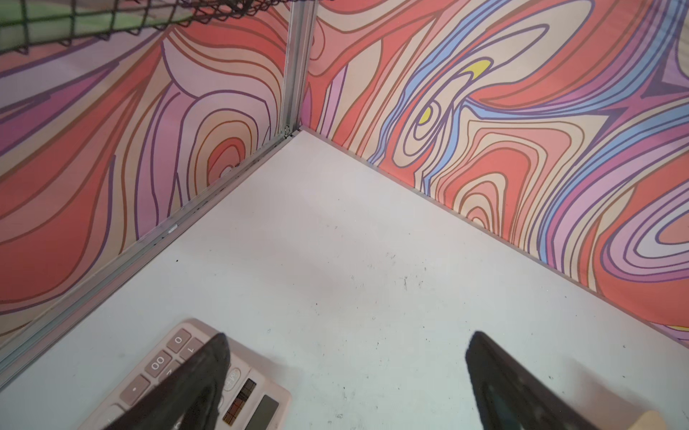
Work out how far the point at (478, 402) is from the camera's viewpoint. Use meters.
0.084 meters
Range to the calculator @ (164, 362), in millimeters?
229 millimeters
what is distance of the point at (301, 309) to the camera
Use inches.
12.3 inches
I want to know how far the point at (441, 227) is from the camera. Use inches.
19.3 inches
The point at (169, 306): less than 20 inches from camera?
yes
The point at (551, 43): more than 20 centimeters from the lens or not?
yes
